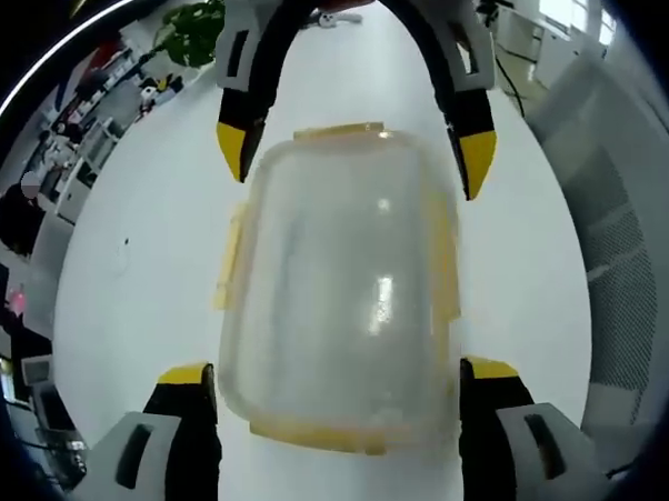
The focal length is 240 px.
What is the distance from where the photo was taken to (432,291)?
0.500 feet

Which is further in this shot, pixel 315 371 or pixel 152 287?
pixel 152 287

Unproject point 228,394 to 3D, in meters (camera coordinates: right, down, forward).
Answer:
(-0.089, 0.120, 0.156)

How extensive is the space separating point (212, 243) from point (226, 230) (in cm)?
2.0

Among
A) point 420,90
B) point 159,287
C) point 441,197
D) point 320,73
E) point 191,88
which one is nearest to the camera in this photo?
point 441,197

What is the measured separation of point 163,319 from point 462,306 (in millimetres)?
284

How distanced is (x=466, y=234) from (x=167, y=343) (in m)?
0.302

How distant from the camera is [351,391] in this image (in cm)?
14.3

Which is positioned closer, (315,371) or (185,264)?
(315,371)

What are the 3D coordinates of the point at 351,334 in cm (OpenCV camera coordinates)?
(1.2, 5.9, 15.9)

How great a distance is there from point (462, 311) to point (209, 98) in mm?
590

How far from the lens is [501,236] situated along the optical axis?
0.534ft

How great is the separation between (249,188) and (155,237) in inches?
6.20

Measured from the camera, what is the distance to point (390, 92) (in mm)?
261

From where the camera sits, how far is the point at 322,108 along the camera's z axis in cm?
27.0

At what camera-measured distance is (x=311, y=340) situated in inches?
6.43

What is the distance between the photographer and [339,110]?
261 mm

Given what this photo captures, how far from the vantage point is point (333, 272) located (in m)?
0.177

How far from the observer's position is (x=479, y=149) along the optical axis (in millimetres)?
93

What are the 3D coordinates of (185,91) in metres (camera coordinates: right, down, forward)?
(-0.467, -0.499, 0.498)

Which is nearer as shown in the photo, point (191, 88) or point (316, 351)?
point (316, 351)

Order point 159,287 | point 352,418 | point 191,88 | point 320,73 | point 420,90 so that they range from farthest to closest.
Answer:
point 191,88, point 320,73, point 420,90, point 159,287, point 352,418

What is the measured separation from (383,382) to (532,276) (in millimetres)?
149
